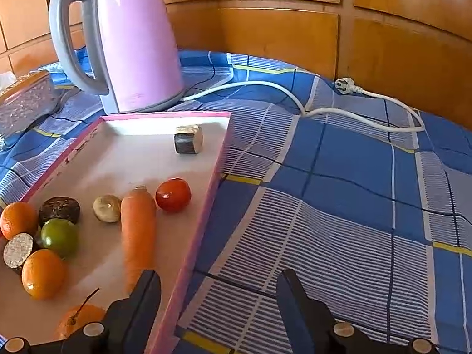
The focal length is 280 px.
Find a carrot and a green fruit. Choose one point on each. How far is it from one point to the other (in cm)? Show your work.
Carrot: pixel (137, 229), depth ≈ 20.1 cm
Green fruit: pixel (59, 237), depth ≈ 19.9 cm
Difference across the image ≈ 6.8 cm
Depth difference = 20.1 − 19.9 = 0.2 cm
Total distance = √(difference across the image² + depth difference²) = √(6.8² + 0.2²) = 6.8 cm
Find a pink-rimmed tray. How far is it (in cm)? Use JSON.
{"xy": [208, 196], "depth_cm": 21.6}
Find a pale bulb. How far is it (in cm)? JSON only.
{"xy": [106, 207], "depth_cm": 22.9}
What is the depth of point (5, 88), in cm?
40.4
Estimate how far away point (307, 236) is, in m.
0.220
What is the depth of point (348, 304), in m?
0.172
